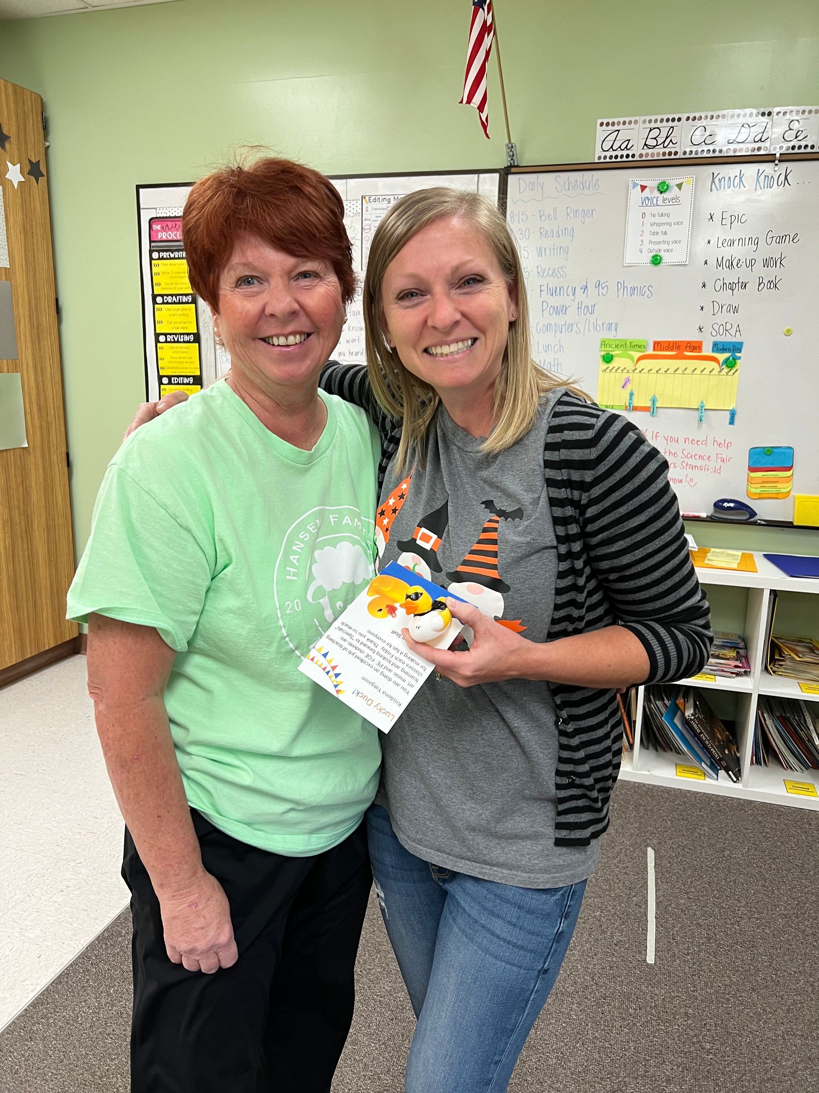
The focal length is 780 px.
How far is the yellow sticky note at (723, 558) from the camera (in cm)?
285.7
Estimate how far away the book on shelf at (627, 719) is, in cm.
298.6
